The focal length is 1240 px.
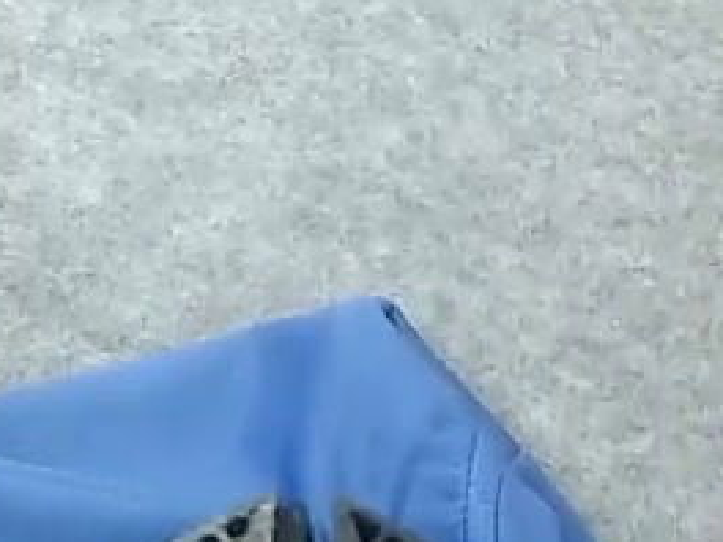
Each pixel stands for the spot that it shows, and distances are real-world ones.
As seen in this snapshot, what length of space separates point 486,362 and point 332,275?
0.049 metres

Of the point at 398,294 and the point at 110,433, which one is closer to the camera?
the point at 110,433

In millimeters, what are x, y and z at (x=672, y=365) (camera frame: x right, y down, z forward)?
(86, 26, 340)

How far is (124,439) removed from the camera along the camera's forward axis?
0.272 meters

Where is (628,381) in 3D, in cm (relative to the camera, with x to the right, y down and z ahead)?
(7.3, 3.0, 33.6)

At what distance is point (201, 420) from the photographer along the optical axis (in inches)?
10.65

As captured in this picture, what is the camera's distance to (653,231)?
14.16 inches

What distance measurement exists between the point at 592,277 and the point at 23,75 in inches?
6.88

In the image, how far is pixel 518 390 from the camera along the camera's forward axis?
1.092 ft

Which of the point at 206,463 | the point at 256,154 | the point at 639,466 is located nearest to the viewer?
the point at 206,463

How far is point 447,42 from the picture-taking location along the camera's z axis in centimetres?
38.7

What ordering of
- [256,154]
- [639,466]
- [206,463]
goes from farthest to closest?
[256,154], [639,466], [206,463]

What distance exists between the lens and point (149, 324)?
33.5 centimetres

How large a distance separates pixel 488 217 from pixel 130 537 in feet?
0.579

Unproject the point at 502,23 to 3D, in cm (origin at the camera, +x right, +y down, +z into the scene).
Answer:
(4.4, -7.7, 39.2)

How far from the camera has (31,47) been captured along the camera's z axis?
37.5 cm

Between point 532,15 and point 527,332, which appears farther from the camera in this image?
point 532,15

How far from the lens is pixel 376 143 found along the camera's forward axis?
368mm

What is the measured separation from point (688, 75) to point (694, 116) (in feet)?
0.050

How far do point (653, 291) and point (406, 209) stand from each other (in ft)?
0.242

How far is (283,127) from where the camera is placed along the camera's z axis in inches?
14.49

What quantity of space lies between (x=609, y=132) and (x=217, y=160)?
0.117 metres
